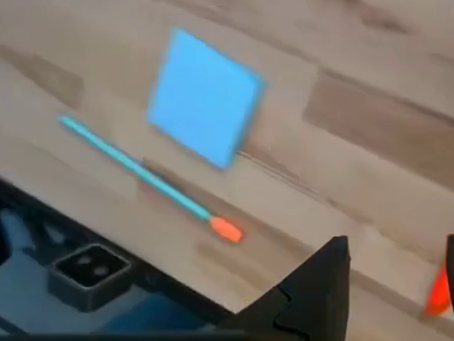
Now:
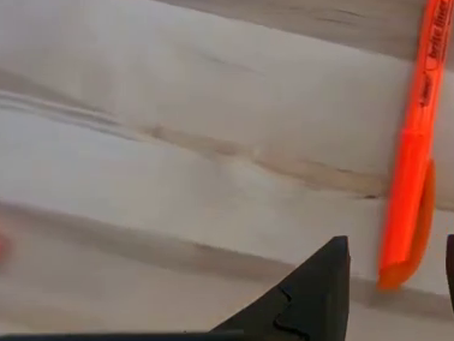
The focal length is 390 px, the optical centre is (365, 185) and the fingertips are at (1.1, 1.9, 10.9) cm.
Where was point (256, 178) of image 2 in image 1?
[376, 237]
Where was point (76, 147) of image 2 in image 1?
[292, 199]
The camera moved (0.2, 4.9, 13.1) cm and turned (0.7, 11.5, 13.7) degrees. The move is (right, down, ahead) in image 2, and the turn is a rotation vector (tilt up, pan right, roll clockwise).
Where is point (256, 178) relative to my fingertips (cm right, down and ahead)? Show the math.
In image 1: (376, 237)
Lens distortion: small
Without the rotation = (376, 237) rotated by (-0.7, -11.5, -13.7) degrees = (311, 248)
Shift in y = 248 - 178 = 70 px
Pixels from centre = 248 - 185 = 63 px
Depth = (focal length * move down - pixels from centre * move ahead) / shift = (390 * 4.9 - 63 * 13.1) / 70 = (1911 - 825.3) / 70 = 1085.7 / 70 = 15.5 cm
Right of the camera = (x - centre x) * depth / focal length = (256 - 365) * 15.5 / 390 = -4.3 cm
Down from the camera = (y - centre y) * depth / focal length = (178 - 185) * 15.5 / 390 = -0.3 cm
Offset = (right, down, depth) - fingertips = (-4.3, -0.3, 15.5) - (1.1, 1.9, 10.9) = (-5.4, -2.2, 4.6) cm
Between the fingers? no
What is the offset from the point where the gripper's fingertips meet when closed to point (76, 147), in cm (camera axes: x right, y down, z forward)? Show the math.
In image 1: (292, 199)
Lens distortion: small
Without the rotation = (292, 199) rotated by (-0.7, -11.5, -13.7) degrees = (214, 232)
Shift in x = 214 - 76 = 138 px
Pixels from centre = 214 - 365 = -151 px
Depth = (focal length * move right - pixels from centre * move ahead) / shift = (390 * 0.2 - (-151) * 13.1) / 138 = (78 - (-1978.1)) / 138 = 2056.1 / 138 = 14.9 cm
Right of the camera ~ -11.2 cm
Down from the camera ~ -1.5 cm
Offset = (right, down, depth) - fingertips = (-11.2, -1.5, 14.9) - (1.1, 1.9, 10.9) = (-12.3, -3.4, 4.0) cm
Between the fingers? no
